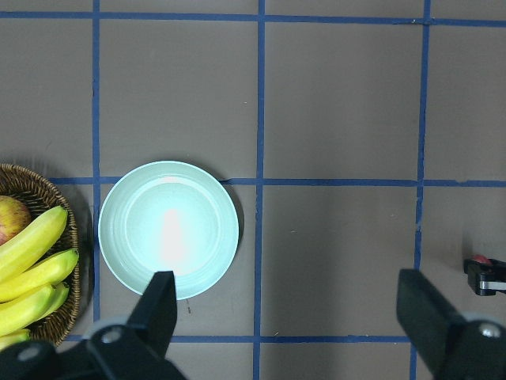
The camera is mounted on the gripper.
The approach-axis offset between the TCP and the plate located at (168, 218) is 36.2 cm.
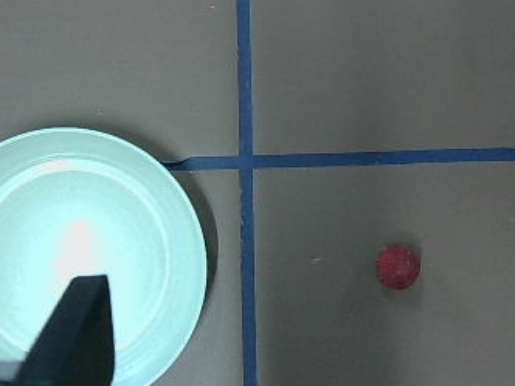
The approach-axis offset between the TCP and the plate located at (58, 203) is 34.0 cm.
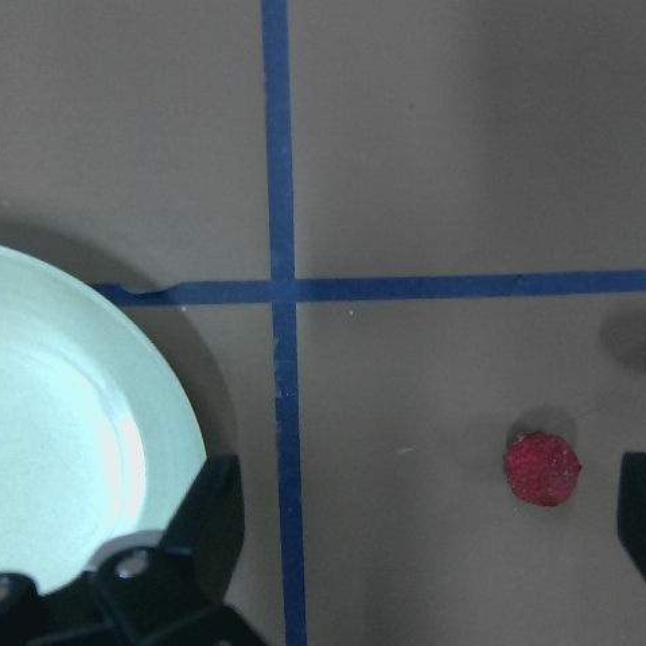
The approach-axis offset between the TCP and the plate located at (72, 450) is 8.6 cm.
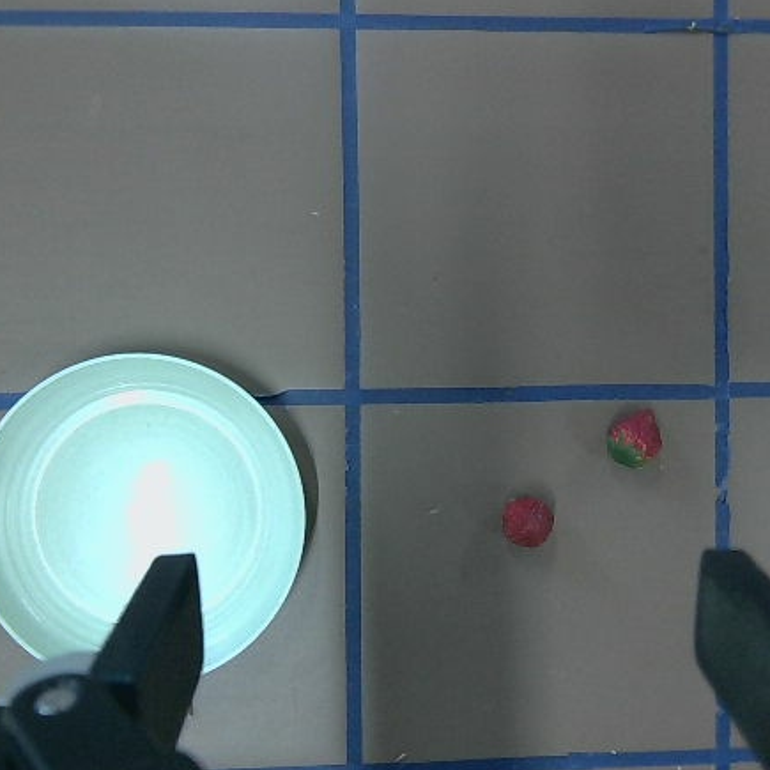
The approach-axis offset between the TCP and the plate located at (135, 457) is 33.0 cm.
